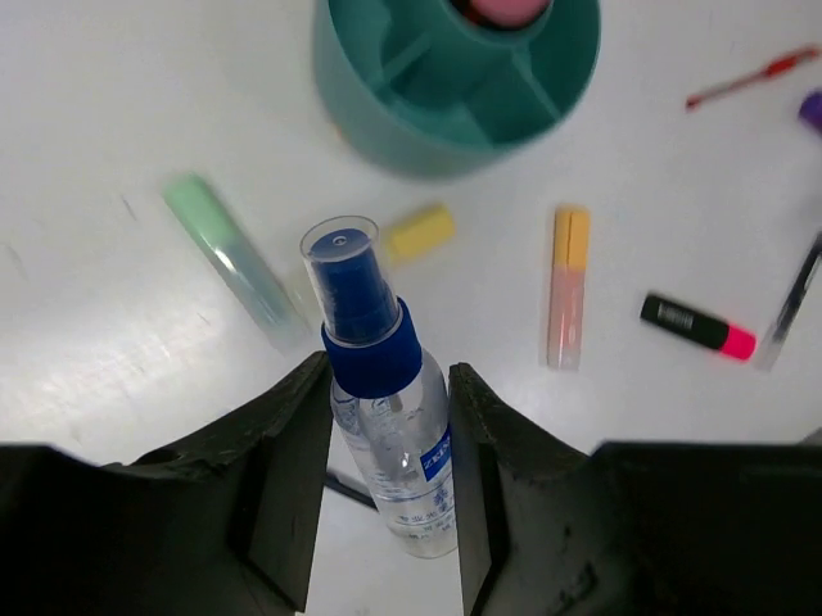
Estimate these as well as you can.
Grasp planning: width of the yellow marker seen at (427, 230) (centimetres)?

Approximately 2.5 cm.

Which lies at the greater depth: the blue-capped bottle seen at (389, 398) or the red pen seen at (784, 64)?

The red pen.

Guess the length of the yellow marker seen at (427, 230). [centimetres]

Approximately 5.0 cm.

